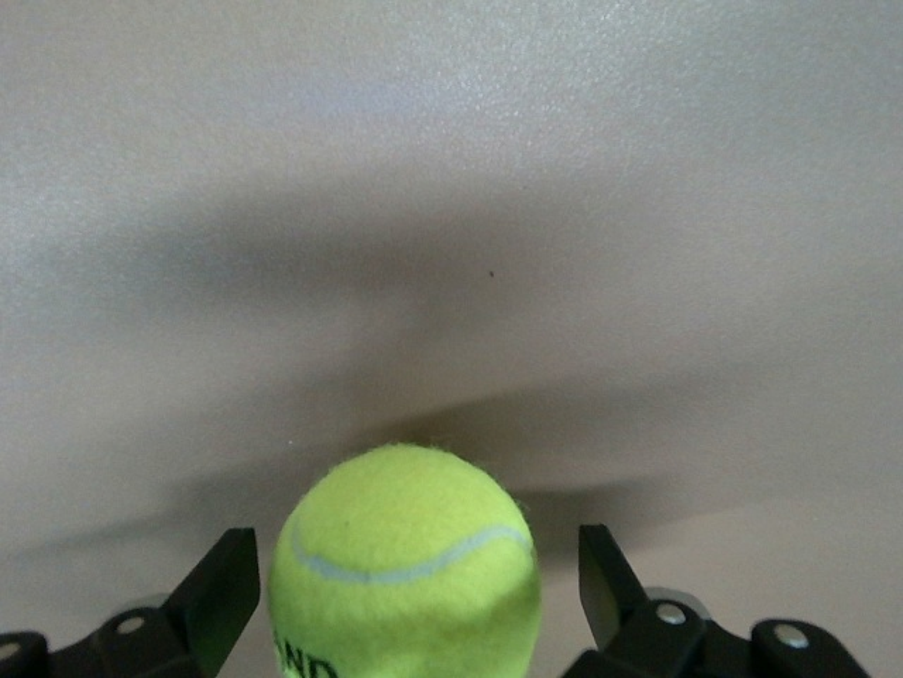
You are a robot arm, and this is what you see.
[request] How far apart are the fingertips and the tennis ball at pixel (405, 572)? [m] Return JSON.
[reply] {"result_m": 0.053}
